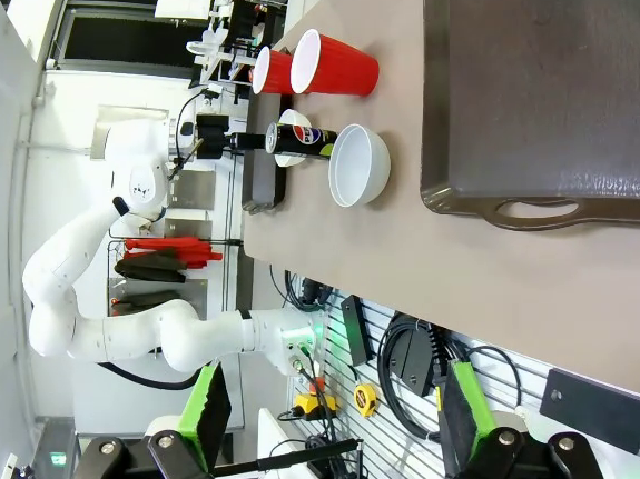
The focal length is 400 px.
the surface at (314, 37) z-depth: 0.53 meters.
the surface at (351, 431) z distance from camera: 0.86 meters.
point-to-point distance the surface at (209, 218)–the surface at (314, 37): 3.71 meters.
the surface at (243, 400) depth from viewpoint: 4.50 meters.
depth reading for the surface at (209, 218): 4.07 meters.
